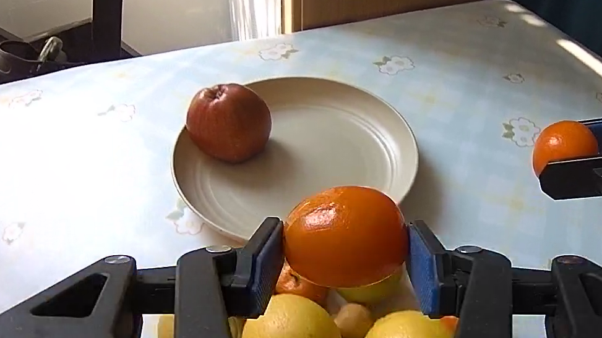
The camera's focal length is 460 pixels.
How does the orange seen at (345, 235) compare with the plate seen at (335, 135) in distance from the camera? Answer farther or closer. Closer.
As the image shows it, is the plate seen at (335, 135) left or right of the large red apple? Right.
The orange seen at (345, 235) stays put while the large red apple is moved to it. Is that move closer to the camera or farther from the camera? Closer.
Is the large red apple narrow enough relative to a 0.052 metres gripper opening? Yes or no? No.
